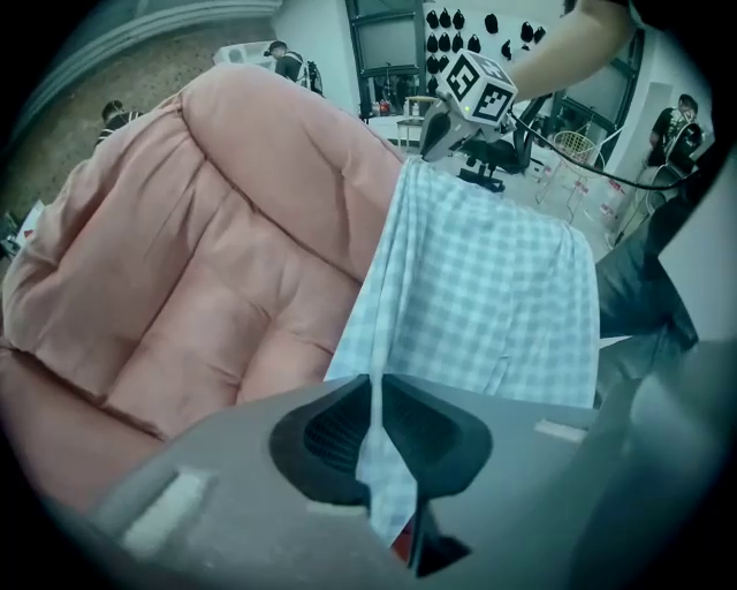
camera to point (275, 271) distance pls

Around 0.236 m.

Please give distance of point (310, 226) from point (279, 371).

Around 0.226 m.

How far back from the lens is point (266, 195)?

Around 0.211 m.

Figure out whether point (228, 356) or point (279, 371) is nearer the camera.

Point (228, 356).

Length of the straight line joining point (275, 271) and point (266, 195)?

Around 0.113 m.

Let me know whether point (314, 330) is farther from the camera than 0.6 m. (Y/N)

N.

